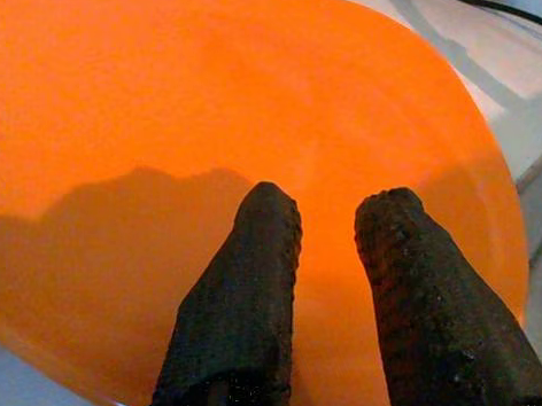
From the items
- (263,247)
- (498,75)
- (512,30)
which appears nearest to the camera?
(263,247)

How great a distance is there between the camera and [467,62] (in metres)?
0.30

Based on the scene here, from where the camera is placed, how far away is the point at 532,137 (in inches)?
9.82

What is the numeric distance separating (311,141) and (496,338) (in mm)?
120

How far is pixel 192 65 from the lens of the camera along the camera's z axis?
0.17 m

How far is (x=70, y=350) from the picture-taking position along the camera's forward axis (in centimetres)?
9.6

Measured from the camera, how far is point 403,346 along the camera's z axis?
7.0 centimetres

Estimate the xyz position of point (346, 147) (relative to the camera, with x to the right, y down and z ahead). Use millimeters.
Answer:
(29, -21, 174)

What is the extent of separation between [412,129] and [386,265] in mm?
118

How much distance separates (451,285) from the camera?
0.07 m

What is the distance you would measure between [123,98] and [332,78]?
0.288 ft

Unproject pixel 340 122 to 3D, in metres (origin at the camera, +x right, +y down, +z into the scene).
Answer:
(0.028, -0.033, 0.182)

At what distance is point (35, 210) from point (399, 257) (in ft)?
0.28

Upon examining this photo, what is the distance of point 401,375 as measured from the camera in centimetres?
7.0

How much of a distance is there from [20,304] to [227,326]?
0.06 metres

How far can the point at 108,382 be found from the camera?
3.66 inches

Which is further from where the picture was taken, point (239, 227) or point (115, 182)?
point (115, 182)

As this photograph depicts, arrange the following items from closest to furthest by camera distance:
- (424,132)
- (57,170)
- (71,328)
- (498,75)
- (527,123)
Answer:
1. (71,328)
2. (57,170)
3. (424,132)
4. (527,123)
5. (498,75)

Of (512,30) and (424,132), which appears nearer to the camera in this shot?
(424,132)

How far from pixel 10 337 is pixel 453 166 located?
0.492ft

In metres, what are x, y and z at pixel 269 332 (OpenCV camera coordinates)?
(0.000, 0.017, 0.063)

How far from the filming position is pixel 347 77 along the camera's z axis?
0.20 metres

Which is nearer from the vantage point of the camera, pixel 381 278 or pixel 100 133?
pixel 381 278
